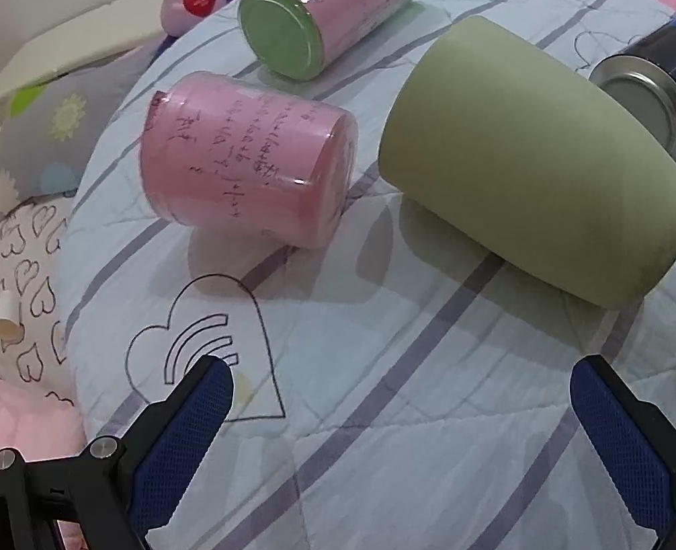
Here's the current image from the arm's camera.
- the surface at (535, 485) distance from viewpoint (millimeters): 114
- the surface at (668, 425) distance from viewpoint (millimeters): 64
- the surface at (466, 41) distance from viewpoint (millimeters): 113
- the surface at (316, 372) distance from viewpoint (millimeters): 146
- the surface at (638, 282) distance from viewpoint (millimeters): 106
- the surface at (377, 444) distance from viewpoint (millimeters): 131
